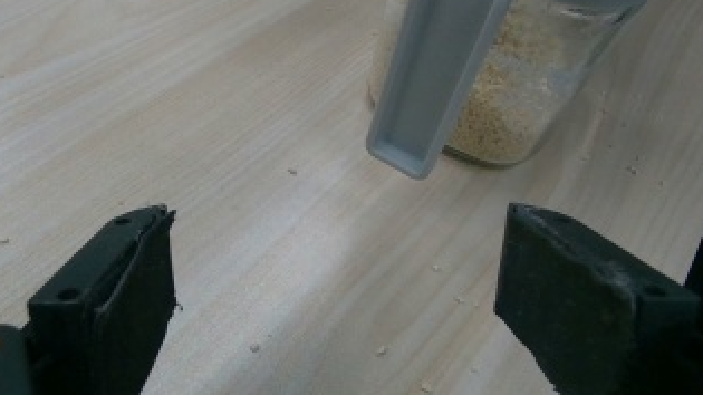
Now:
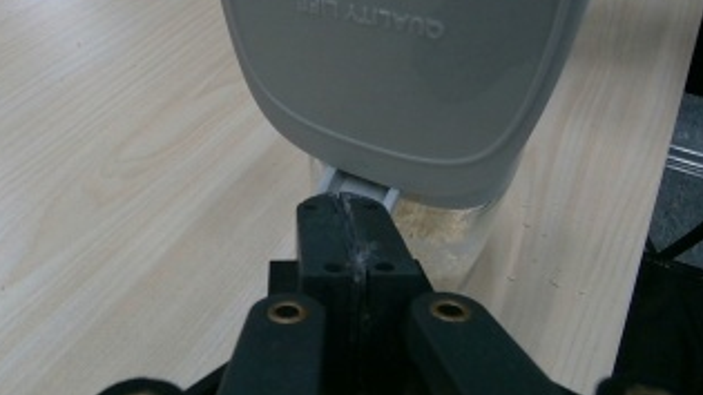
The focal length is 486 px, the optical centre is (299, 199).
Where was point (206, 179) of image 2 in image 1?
[249, 11]
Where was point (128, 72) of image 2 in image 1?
out of view
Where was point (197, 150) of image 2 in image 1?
out of view
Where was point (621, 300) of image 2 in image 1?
out of view
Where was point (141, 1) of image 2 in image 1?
out of view
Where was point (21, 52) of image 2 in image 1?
out of view
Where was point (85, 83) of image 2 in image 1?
out of view
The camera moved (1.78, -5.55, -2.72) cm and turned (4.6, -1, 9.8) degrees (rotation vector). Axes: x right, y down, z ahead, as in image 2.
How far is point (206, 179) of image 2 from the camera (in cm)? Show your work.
Match in image 1: (249, 11)
Lens distortion: small
With the camera's turn undone = (249, 11) rotated by (-4.6, 1, -9.8) degrees = (232, 65)
Parallax in y = 65 − 179 = -114 px
Pixels from centre = 65 − 199 = -134 px
Depth = (focal length × move down − pixels from centre × move ahead) / parallax = (486 × (-5.55) − (-134) × (-2.72)) / (-114) = (-2697.3 − 364.48) / (-114) = -3061.78 / (-114) = 26.9 cm
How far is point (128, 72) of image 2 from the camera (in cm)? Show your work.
Match in image 1: out of view, so can't triangulate
Depth ≈ 34.0 cm
